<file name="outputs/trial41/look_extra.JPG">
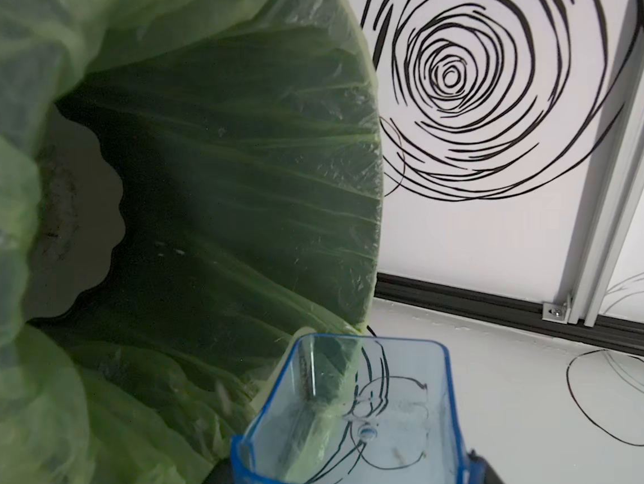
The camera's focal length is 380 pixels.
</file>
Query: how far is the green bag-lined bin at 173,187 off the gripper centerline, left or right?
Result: 0.130 m to the left.
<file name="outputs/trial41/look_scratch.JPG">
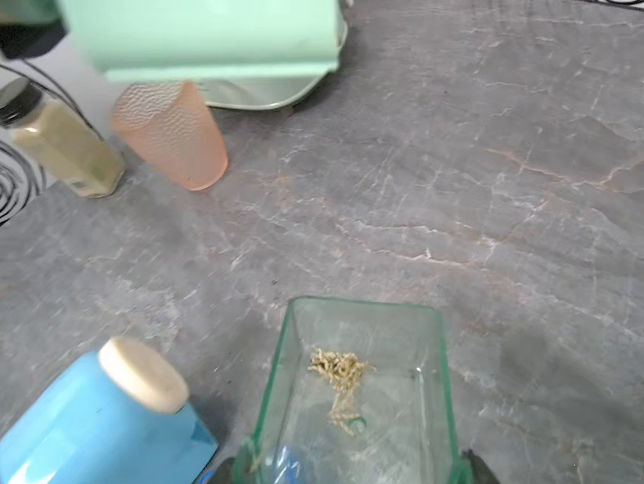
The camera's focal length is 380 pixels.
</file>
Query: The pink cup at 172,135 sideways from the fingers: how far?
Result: 0.145 m to the left.
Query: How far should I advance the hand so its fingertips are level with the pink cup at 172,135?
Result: 0.245 m.
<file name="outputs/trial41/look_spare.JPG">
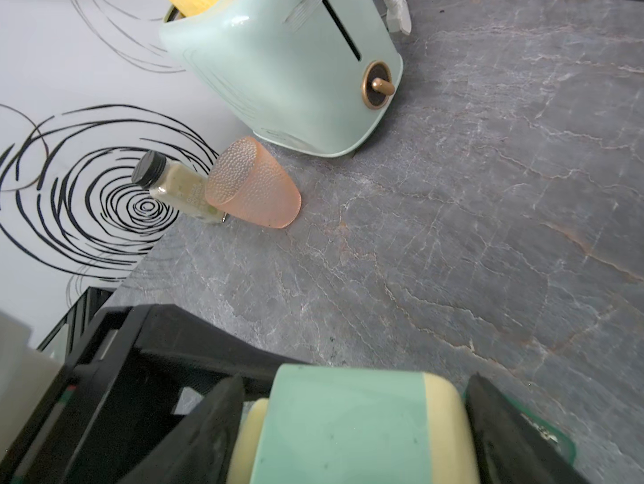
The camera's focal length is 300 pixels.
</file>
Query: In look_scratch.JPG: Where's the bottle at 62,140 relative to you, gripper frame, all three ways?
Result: 0.269 m to the left, then 0.025 m up, then 0.290 m forward.
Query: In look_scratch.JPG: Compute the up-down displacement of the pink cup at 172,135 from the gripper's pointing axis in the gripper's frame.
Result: 0.036 m up.
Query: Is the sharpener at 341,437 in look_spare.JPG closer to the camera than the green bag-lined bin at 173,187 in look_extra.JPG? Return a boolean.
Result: True
